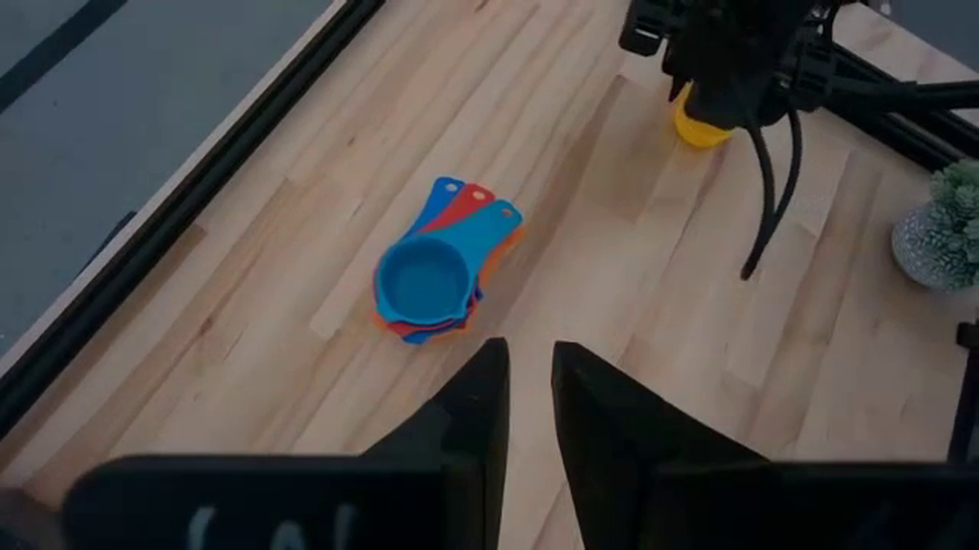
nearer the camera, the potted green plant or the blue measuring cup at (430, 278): the blue measuring cup
